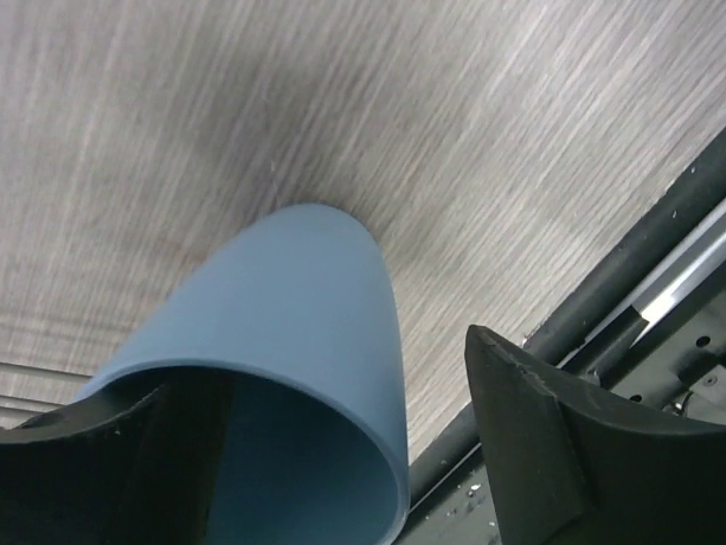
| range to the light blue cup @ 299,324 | 9.9 cm |
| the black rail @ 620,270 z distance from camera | 20.6 cm |
